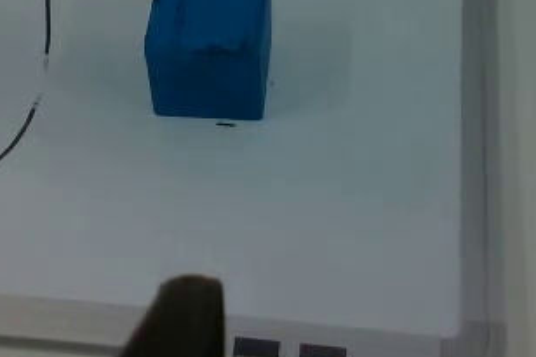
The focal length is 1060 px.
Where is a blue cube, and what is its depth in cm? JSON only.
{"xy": [207, 42], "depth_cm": 44.1}
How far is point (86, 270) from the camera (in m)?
0.432
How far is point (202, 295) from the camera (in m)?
0.112
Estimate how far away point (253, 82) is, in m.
0.454
